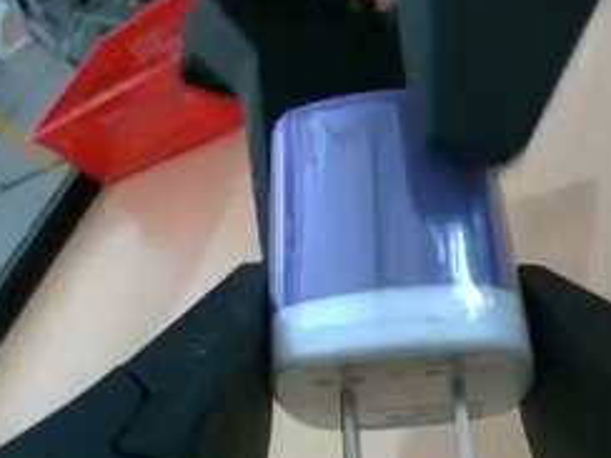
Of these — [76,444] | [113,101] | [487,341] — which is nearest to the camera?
[76,444]

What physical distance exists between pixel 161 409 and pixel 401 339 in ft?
0.085

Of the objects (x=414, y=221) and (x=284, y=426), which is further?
(x=284, y=426)

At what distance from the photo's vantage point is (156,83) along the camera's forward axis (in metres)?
0.432

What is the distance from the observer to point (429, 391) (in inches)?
3.63

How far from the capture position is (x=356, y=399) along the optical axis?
3.68 inches

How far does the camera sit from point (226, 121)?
441 millimetres

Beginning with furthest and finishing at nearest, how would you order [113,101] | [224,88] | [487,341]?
[113,101] → [224,88] → [487,341]

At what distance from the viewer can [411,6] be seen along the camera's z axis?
89 millimetres

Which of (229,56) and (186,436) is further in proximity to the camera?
(229,56)

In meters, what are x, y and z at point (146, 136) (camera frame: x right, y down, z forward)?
(-0.092, -0.054, 0.469)

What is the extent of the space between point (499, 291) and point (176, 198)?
1.182ft

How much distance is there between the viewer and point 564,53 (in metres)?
0.090

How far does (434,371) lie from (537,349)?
1.5cm

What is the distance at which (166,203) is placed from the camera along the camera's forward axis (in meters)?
0.437

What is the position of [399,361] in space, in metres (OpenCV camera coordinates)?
(0.010, 0.013, 0.084)

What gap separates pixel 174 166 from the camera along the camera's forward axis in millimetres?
470

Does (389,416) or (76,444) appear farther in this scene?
(389,416)

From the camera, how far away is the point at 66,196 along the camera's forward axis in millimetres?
513

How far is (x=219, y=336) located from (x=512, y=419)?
0.137m

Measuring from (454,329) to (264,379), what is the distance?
0.071 ft

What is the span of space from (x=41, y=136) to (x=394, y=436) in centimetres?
34.9

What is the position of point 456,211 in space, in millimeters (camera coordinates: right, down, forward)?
(17, -2, 89)
